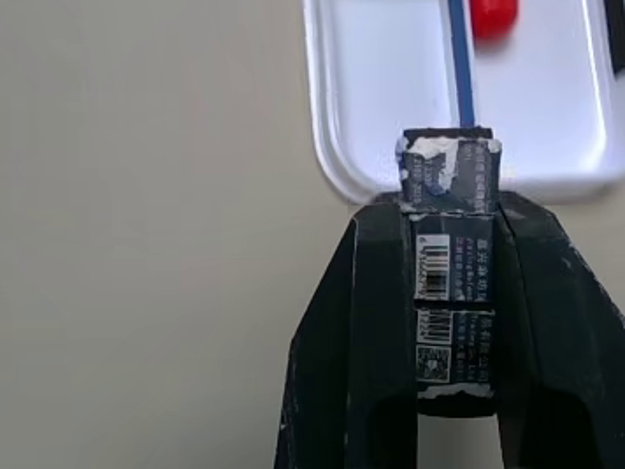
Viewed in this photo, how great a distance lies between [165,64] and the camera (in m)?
0.17

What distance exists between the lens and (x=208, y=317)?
6.68 inches

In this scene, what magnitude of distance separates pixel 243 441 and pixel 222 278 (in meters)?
0.04

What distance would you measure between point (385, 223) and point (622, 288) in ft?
0.39

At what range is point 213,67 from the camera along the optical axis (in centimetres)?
17.5

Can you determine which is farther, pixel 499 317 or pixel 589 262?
pixel 589 262

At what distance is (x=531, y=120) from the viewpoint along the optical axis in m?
0.18

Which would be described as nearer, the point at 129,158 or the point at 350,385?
the point at 350,385

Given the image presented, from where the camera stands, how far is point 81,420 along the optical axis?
0.537 ft

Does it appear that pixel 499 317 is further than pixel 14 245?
No

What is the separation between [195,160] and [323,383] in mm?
103

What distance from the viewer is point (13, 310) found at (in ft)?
0.54

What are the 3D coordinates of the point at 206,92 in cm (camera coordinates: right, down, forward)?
(-2.6, -3.6, 17.4)

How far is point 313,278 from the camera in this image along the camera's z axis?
0.572 feet

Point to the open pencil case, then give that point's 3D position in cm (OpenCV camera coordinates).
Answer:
[367, 88], at (1.4, -3.8, 17.8)

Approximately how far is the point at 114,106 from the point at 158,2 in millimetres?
29

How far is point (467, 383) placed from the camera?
0.337 feet

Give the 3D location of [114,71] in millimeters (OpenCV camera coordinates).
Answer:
(-48, -40, 171)
